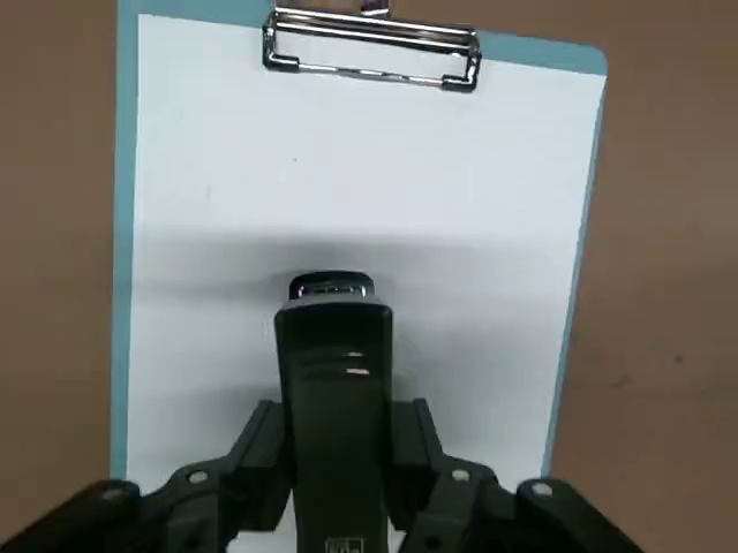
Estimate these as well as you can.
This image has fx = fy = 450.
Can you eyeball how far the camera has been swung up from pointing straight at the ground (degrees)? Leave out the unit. 9
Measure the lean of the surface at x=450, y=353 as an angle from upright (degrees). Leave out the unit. 90
